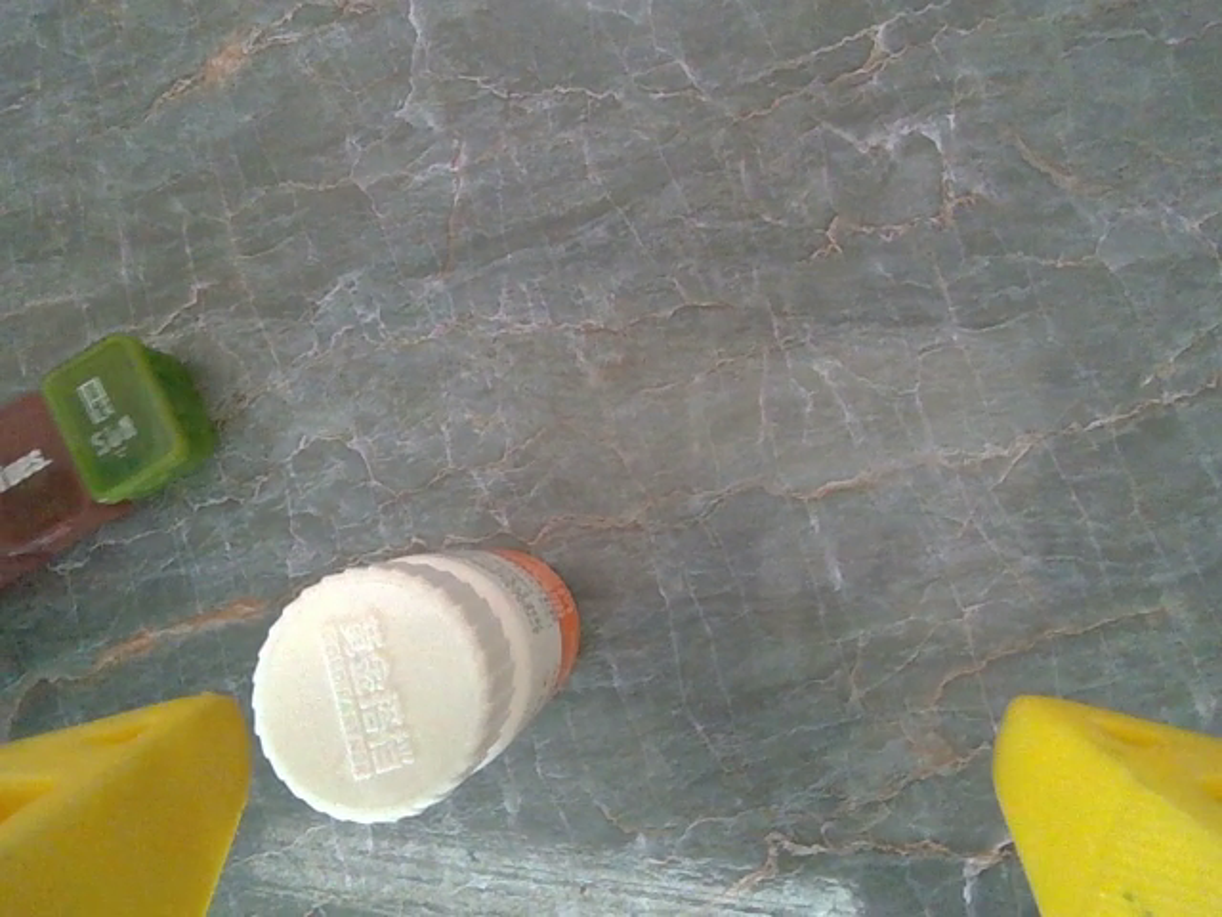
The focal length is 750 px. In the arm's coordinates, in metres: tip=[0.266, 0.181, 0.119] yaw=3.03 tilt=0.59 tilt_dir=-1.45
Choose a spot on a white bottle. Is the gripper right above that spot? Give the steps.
White bottle: pixel (401, 673)
Going straight down, the gripper lands at: (681, 634)
Error right in the image ≈ -0.040 m
Error up in the image ≈ 0.003 m
Image right, in the arm's axes = (cos(yaw), sin(yaw)) = (cos(3.03), sin(3.03)) = (-0.994, 0.111)
Image up, in the arm's axes = (-sin(yaw), cos(yaw)) = (-0.111, -0.994)
Move = error right · image right + error up · image up = -0.040 · (-0.994, 0.111) + 0.003 · (-0.111, -0.994) = (0.039, -0.007) m
New position = tip + move = (0.266, 0.181) + (0.039, -0.007) = (0.305, 0.174) m
Length of the move = √(0.039² + (-0.007)²) = 0.040 m
Lined up (within 0.02 m)? 0.040 ≥ 0.02, so no
